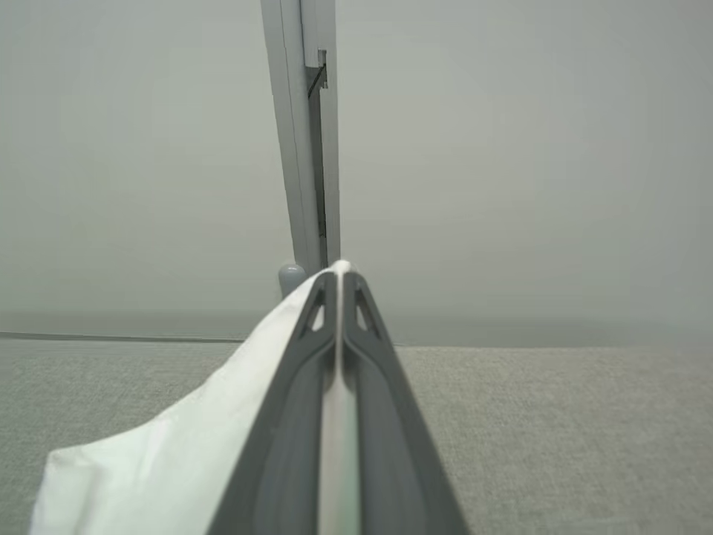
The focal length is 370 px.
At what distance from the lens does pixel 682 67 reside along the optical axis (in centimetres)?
34.7

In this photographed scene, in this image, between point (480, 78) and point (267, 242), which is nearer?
point (480, 78)

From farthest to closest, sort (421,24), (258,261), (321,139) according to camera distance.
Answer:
(258,261), (321,139), (421,24)

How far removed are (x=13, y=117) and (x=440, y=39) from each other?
0.48m

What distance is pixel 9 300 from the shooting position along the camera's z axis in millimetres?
567

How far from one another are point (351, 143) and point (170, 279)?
33.0cm

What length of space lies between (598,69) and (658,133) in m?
0.10

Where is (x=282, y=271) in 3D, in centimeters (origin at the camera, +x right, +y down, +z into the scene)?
(-10.3, 0.5, 50.3)

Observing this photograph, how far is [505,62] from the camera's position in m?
0.36

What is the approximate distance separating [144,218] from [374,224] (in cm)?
30.0

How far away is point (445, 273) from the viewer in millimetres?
500

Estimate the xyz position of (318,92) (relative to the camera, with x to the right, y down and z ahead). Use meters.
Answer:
(-0.040, -0.186, 0.382)

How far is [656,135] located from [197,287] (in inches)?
23.28

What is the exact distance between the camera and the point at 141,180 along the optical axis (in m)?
0.43

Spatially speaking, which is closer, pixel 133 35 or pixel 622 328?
pixel 133 35

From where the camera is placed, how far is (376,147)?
40.7cm

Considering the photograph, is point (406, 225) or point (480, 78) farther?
point (406, 225)

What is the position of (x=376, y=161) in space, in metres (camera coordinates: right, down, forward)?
(0.022, -0.121, 0.415)

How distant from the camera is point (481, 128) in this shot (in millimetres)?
392

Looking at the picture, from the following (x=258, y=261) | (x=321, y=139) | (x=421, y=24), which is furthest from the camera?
(x=258, y=261)

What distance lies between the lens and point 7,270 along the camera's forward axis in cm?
52.5

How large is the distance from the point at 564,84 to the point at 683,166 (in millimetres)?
169

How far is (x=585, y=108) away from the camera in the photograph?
37.4 cm
